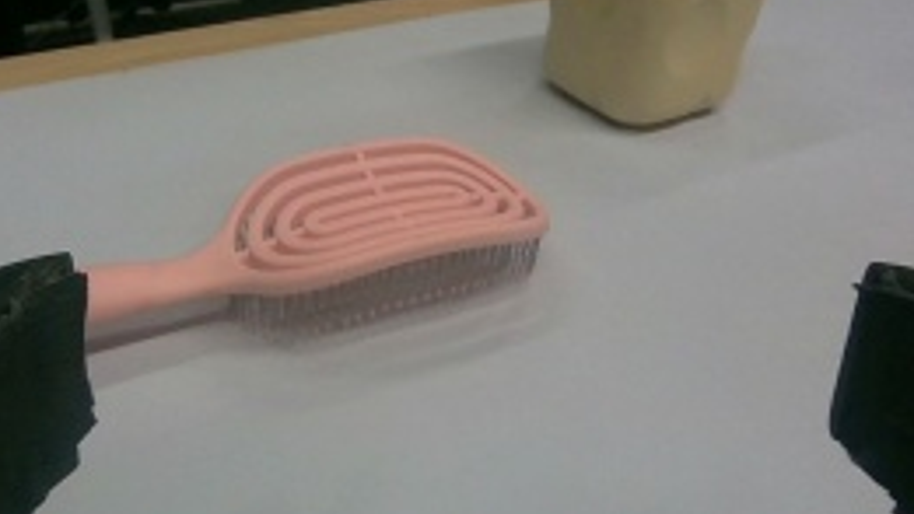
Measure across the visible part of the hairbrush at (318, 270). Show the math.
Real size ≈ 6.5 cm
Opposite edges: (289, 163), (335, 331)
Size in pixels = √((335 - 289)² + (331 - 163)²) = 174 px
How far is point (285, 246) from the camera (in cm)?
25.3
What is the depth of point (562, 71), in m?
0.402
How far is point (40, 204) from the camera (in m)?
0.316
